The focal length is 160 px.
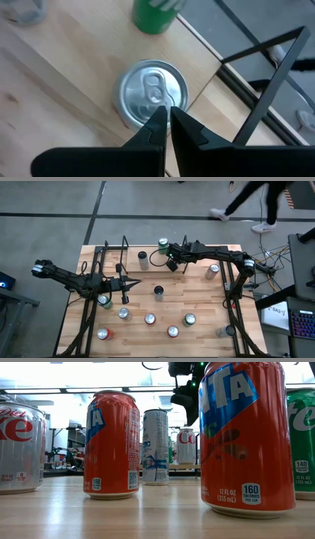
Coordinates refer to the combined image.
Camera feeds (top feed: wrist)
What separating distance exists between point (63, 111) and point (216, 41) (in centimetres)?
133.8

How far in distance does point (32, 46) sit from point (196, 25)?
4.201 feet

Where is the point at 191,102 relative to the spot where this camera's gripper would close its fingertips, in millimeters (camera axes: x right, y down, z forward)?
(48, 7, 156)

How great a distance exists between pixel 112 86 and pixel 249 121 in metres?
0.18

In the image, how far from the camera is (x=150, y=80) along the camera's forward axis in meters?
0.14

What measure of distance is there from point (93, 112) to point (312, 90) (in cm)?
212.4

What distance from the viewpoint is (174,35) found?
268mm

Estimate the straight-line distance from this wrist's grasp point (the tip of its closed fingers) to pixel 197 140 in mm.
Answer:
48

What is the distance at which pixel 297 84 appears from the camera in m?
1.54

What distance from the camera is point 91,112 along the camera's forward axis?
263mm

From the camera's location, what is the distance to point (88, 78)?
226 millimetres

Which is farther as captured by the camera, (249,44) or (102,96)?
(249,44)

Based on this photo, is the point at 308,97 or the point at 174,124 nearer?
the point at 174,124

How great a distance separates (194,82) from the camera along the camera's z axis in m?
0.27

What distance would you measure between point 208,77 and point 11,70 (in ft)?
1.03

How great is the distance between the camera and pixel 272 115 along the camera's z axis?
34.0 centimetres

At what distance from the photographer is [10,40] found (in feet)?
0.81

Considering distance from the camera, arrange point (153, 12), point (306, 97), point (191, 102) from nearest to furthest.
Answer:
point (153, 12), point (191, 102), point (306, 97)

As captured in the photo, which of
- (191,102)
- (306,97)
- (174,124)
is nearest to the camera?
(174,124)

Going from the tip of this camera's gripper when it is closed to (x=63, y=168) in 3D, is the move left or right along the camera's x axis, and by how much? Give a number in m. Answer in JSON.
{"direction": "left", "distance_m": 0.031}

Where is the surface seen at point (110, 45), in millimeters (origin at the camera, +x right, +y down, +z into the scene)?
(-69, -63, 239)

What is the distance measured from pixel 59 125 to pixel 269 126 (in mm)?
415

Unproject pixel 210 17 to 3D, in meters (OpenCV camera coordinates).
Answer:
(0.461, -0.597, 1.353)

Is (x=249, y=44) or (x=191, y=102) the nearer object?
(x=191, y=102)

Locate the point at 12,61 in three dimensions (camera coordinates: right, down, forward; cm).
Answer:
(-22.1, -3.9, 24.3)

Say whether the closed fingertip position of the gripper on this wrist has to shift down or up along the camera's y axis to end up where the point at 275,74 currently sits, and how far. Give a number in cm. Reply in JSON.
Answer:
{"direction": "up", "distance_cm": 3.0}

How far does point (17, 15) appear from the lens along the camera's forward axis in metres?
0.19
